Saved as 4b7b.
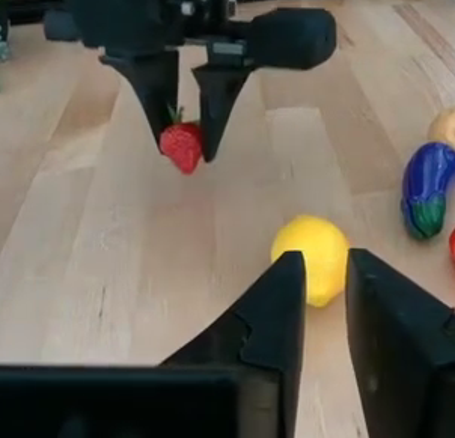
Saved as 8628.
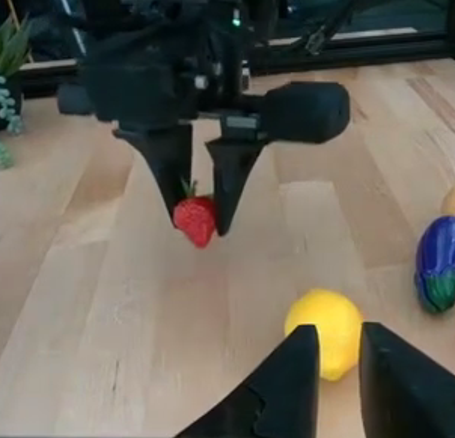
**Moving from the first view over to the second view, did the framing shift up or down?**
up

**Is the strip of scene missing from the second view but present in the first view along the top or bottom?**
bottom

